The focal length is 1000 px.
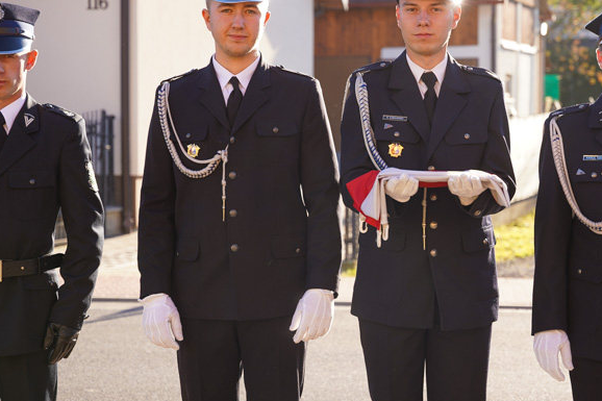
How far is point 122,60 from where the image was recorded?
579 inches

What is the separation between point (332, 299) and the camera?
417cm

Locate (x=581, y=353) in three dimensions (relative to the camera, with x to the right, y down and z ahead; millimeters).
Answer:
(1100, 600, 3886)

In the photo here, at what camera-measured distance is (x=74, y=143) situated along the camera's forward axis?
434cm

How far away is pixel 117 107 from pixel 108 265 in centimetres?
368

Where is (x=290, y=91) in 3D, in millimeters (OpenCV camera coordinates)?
(-46, -463, 4220)

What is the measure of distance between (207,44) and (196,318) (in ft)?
44.7

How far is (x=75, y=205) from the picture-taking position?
4.28 m

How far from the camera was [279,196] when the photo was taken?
4.16 metres

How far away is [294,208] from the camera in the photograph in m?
4.18

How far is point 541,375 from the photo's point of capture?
7138mm

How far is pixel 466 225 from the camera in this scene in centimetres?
410

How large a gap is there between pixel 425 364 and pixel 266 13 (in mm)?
1636

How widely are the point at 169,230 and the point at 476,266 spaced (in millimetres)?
1281

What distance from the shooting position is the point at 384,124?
4.15 metres

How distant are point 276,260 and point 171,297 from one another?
0.46 m

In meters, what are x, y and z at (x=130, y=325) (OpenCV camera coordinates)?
(-1.50, 1.10, 8.90)

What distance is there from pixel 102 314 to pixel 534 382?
14.1 ft
